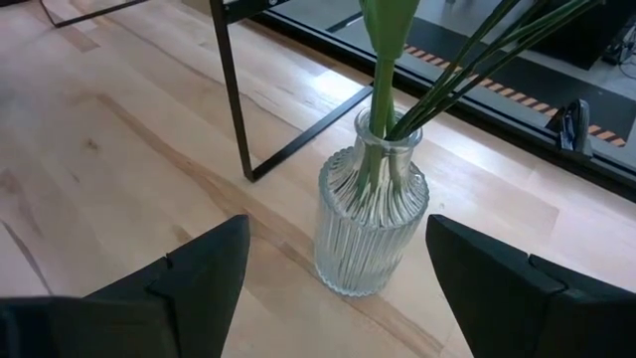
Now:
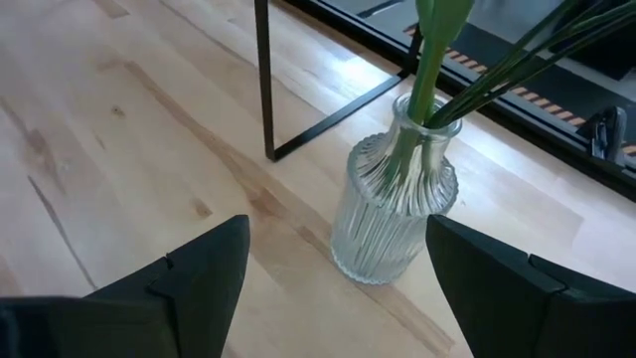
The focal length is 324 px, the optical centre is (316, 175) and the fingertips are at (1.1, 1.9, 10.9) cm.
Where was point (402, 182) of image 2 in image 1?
[373, 194]
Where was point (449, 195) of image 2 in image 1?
[421, 202]
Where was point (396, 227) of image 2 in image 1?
[371, 238]
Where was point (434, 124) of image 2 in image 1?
[395, 137]
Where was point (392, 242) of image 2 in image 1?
[370, 253]
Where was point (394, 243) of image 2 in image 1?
[372, 254]
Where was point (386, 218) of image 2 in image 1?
[360, 231]
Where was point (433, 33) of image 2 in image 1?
[380, 53]
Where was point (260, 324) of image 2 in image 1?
[248, 347]
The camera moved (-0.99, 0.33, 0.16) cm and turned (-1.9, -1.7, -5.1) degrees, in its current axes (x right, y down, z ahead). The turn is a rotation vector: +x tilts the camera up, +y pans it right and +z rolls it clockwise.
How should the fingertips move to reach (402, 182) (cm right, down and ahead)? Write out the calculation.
Same point in image 1: (373, 194)
Lens distortion: small
Corrected for the turn = (373, 194) rotated by (1.9, 1.7, 5.1) degrees = (381, 189)
Shift in x = 381 - 402 = -21 px
Pixels from centre = 381 - 316 = 65 px
Depth = (focal length × move right - pixels from centre × move ahead) / shift = (324 × (-0.99) - 65 × 0.16) / (-21) = (-320.76 - 10.4) / (-21) = -331.16 / (-21) = 15.8 cm
Right of the camera = (x - centre x) × depth / focal length = (402 - 316) × 15.8 / 324 = 4.2 cm
Down from the camera = (y - centre y) × depth / focal length = (182 - 175) × 15.8 / 324 = 0.3 cm
Offset = (right, down, depth) - fingertips = (4.2, 0.3, 15.8) - (1.1, 1.9, 10.9) = (3.1, -1.6, 4.9) cm
Would the fingertips close on that exact spot? no
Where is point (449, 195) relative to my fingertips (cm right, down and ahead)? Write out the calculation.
Same point in image 1: (421, 202)
Lens distortion: small
Corrected for the turn = (421, 202) rotated by (1.9, 1.7, 5.1) degrees = (429, 201)
Shift in x = 429 - 449 = -20 px
Pixels from centre = 429 - 316 = 113 px
Depth = (focal length × move right - pixels from centre × move ahead) / shift = (324 × (-0.99) - 113 × 0.16) / (-20) = (-320.76 - 18.08) / (-20) = -338.84 / (-20) = 16.9 cm
Right of the camera = (x - centre x) × depth / focal length = (449 - 316) × 16.9 / 324 = 6.9 cm
Down from the camera = (y - centre y) × depth / focal length = (195 - 175) × 16.9 / 324 = 1.0 cm
Offset = (right, down, depth) - fingertips = (6.9, 1.0, 16.9) - (1.1, 1.9, 10.9) = (5.8, -0.9, 6.0) cm
Would the fingertips close on that exact spot? no
